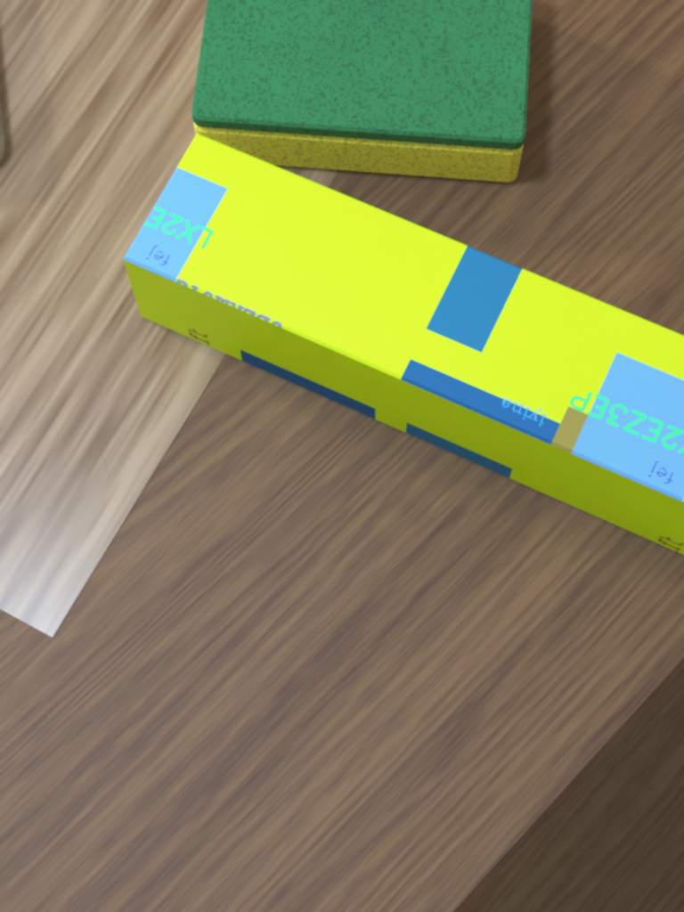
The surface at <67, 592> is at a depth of 17.9 in.
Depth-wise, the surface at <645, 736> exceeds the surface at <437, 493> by 27.2 in.
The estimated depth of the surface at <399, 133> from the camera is 18.8 in.
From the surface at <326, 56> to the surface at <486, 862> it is 10.2 in.
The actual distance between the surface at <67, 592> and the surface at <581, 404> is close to 6.5 in.
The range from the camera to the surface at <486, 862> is 16.8 in.
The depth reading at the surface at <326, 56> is 19.2 in.
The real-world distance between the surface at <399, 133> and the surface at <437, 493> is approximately 4.6 in.
